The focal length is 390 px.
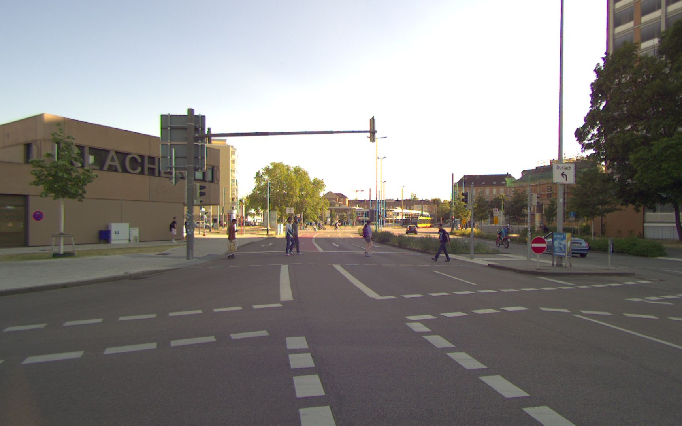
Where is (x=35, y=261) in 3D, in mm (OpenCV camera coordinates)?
(-11239, 1716, 14837)

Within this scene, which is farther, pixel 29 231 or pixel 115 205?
pixel 115 205

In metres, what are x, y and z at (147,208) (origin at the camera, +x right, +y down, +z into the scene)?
(-14.07, -0.29, 29.08)

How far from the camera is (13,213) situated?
2271 centimetres

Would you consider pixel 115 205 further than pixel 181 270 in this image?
Yes

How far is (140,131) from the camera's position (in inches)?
1127

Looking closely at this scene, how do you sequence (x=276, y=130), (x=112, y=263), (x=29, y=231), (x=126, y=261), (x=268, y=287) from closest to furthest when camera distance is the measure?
(x=268, y=287) < (x=112, y=263) < (x=126, y=261) < (x=276, y=130) < (x=29, y=231)

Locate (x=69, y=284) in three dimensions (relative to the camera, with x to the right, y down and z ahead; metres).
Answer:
(-6.58, 1.68, 9.71)

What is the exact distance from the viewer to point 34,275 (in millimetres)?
10868

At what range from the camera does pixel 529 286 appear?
9.58 metres

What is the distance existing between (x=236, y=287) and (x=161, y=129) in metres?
11.2

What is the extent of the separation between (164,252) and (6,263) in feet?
17.6

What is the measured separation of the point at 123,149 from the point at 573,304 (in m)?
28.7

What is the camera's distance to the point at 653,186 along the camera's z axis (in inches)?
1150

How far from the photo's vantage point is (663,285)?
10183 mm

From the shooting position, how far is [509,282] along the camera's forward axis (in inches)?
400

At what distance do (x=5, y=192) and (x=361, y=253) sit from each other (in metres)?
20.2

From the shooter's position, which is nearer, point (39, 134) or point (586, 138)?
point (39, 134)

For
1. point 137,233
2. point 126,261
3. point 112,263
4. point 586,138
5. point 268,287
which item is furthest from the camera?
point 586,138

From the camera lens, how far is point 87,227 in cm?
2564

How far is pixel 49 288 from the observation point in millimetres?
9168

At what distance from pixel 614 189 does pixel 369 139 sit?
89.7 ft

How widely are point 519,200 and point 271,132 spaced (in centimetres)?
3072
